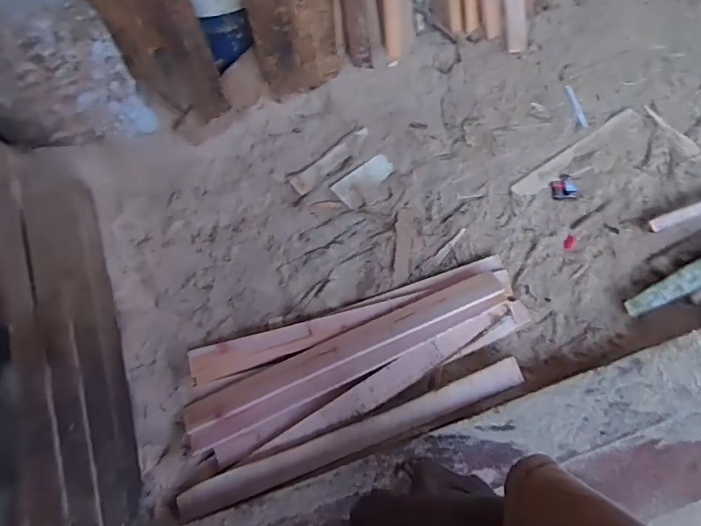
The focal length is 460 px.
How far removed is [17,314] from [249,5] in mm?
1117

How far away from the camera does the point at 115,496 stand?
1303 millimetres

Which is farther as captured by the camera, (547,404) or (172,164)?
(172,164)

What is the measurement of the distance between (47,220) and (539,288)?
163.3 centimetres

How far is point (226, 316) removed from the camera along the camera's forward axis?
174.3cm

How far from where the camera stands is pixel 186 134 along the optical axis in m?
1.784

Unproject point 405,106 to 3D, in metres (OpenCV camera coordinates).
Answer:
(0.231, -0.657, 1.923)

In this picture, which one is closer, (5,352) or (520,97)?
(5,352)

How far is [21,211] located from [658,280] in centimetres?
202.2

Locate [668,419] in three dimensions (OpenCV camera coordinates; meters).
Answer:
(0.931, 0.457, 1.344)

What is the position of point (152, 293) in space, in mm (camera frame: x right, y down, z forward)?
(-746, 116, 1734)

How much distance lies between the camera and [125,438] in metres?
1.440

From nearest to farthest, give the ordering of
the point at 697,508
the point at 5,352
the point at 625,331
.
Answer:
the point at 5,352, the point at 697,508, the point at 625,331

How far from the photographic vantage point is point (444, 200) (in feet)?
5.937

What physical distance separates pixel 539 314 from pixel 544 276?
154 mm

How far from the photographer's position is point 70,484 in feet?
3.740

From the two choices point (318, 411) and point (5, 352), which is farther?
point (318, 411)

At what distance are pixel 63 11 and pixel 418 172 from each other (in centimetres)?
125.6

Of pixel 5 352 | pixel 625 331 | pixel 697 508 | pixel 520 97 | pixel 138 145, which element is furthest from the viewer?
pixel 520 97

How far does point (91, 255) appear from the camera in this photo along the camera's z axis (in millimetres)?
1535

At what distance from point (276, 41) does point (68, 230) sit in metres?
0.949

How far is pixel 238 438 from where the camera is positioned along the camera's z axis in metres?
1.547

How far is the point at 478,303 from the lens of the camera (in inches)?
62.11
